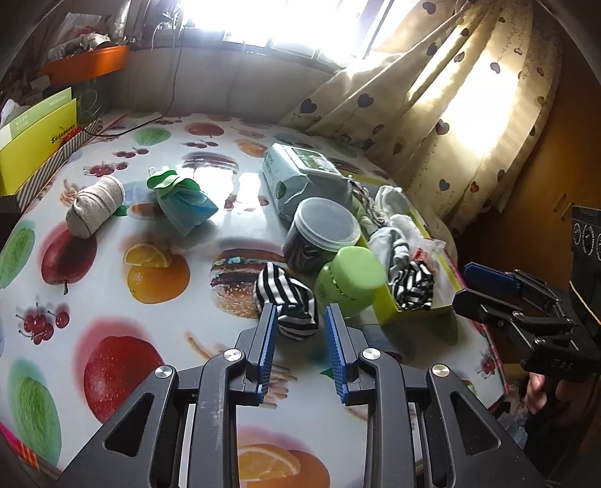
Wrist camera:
**Question:** Range to the spot at pixel (262, 57)? A rough figure will do.
**Answer:** 47 cm

**Question:** how far is it the spot at pixel (494, 309) to the spot at pixel (178, 179)
A rough figure will do.
**Answer:** 30 cm

**Question:** The spot at pixel (205, 122): less than 30 cm from camera?
**Answer:** nope

**Question:** From the camera, how far is the spot at pixel (494, 309)? A rough figure will do.
**Answer:** 11 cm

**Question:** Need to know the nearer one: the spot at pixel (260, 90) or the spot at pixel (352, 299).
**Answer:** the spot at pixel (352, 299)

**Question:** hey which is further back, the spot at pixel (178, 179) or the spot at pixel (273, 169)
**Answer:** the spot at pixel (273, 169)

